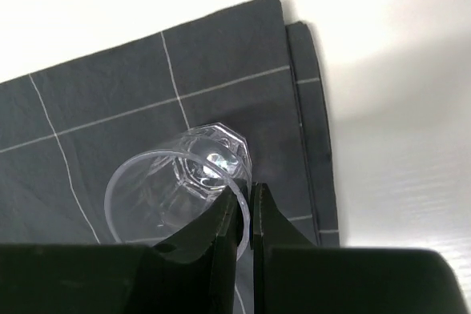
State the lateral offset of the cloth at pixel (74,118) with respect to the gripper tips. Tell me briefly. Should be 12.2 centimeters left.
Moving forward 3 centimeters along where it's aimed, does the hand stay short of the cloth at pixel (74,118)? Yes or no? yes
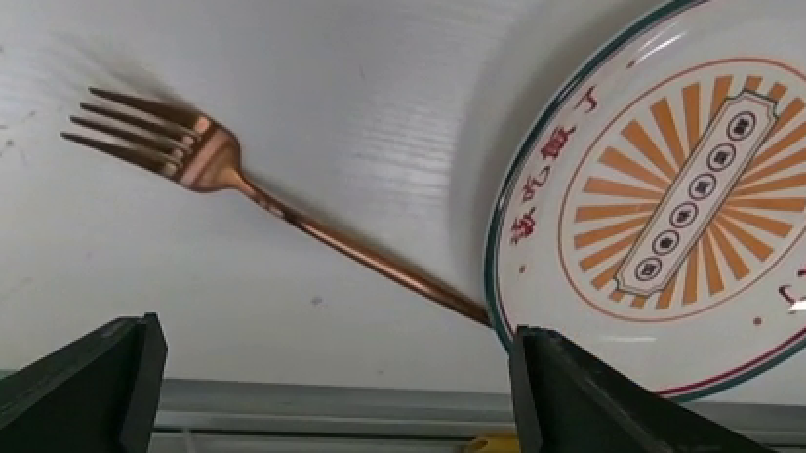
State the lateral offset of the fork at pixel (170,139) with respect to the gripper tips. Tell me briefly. Should be 6.0 centimeters left.
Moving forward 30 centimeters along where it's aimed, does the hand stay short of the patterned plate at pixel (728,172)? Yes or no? no
